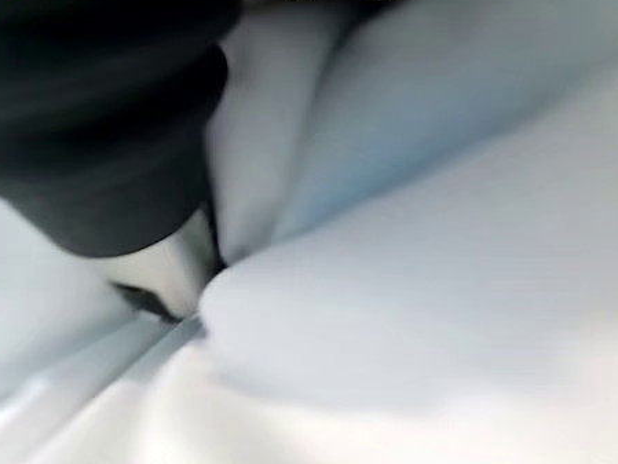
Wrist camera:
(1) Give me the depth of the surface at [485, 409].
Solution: 9.2 cm
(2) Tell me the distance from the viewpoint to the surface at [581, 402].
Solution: 8.5 cm
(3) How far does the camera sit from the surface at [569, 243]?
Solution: 9.6 cm
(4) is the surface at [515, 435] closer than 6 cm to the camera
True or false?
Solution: false
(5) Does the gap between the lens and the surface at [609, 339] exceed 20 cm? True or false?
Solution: false
